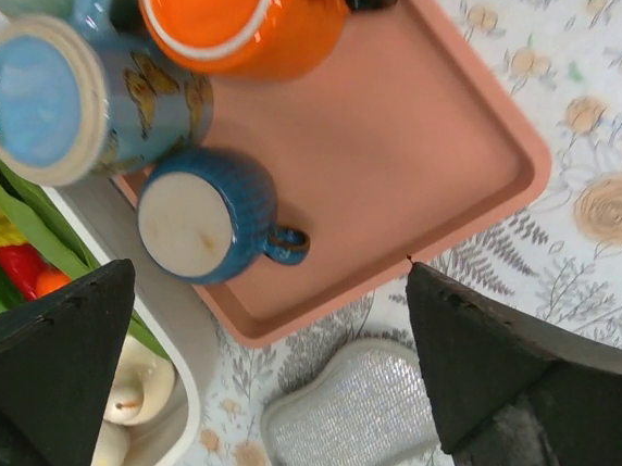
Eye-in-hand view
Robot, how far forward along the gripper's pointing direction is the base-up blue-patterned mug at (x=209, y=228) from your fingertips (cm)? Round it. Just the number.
8
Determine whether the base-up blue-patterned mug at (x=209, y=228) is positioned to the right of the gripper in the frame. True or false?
false
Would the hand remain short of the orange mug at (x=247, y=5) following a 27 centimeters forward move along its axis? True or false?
false
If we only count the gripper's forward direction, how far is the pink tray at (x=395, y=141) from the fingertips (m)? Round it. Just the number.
0.13
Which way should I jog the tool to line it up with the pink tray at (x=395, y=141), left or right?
right
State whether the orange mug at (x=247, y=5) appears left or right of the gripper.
left
